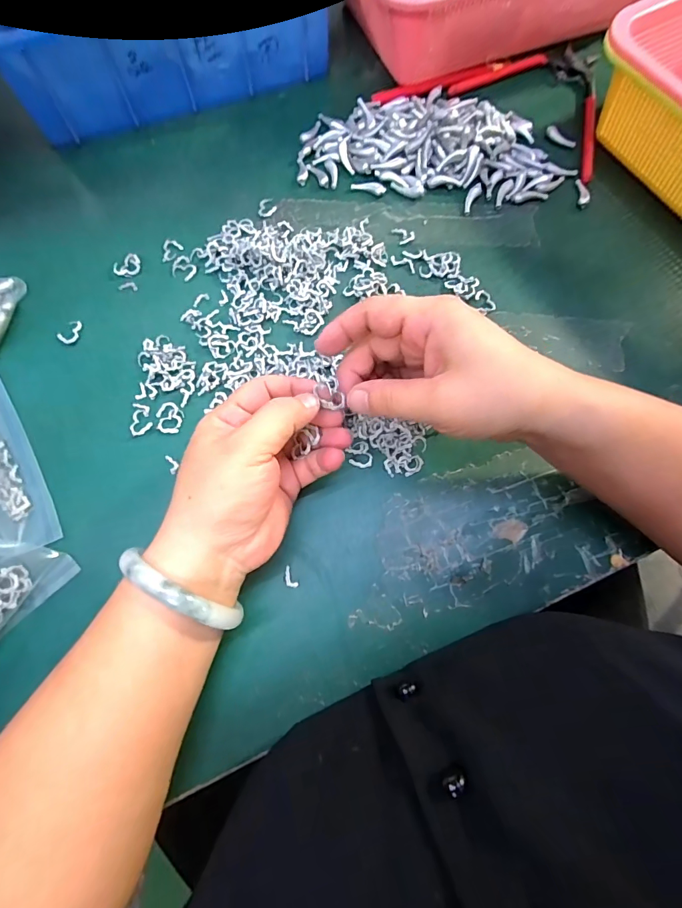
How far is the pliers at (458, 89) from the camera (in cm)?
38.9
